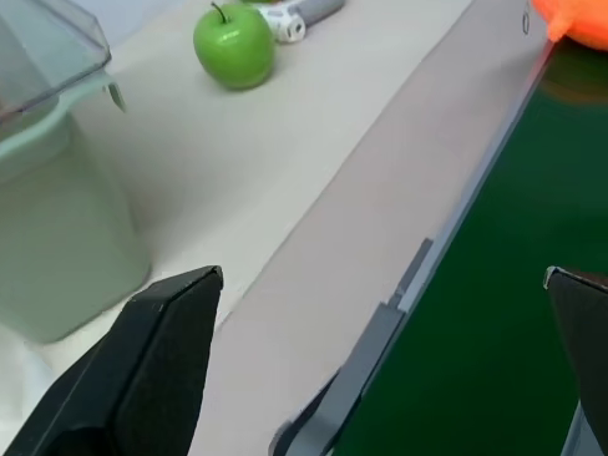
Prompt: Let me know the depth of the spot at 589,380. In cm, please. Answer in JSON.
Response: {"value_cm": 8.2}

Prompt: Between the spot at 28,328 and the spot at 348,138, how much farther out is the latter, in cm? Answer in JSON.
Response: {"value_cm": 9.8}

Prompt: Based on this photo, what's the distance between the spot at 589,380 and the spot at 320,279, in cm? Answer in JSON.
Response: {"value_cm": 26.1}

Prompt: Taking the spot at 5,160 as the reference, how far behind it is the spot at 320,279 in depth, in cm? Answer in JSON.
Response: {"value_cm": 9.0}

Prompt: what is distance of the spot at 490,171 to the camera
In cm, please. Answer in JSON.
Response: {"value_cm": 27.5}

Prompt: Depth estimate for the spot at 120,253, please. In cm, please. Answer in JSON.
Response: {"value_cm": 33.9}

